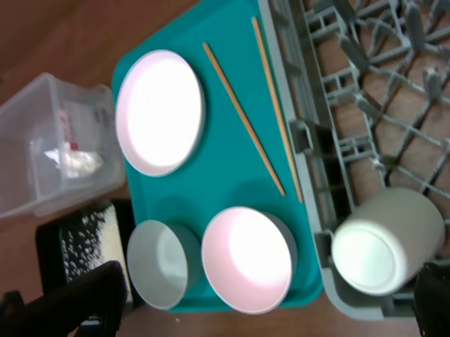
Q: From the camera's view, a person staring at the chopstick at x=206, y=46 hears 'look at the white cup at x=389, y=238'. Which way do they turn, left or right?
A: Right.
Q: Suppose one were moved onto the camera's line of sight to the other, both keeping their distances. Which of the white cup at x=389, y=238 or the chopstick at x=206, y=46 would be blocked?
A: The chopstick.
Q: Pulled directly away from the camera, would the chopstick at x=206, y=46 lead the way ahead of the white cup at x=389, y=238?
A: Yes.
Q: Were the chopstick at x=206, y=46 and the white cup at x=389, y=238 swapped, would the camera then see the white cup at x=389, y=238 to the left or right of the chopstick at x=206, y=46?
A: Left.
